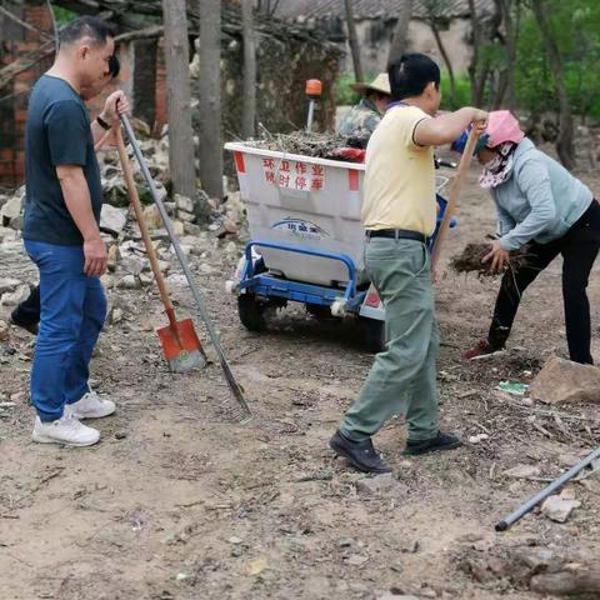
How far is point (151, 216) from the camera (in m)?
8.883
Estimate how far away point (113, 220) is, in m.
8.469
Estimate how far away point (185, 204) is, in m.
9.398
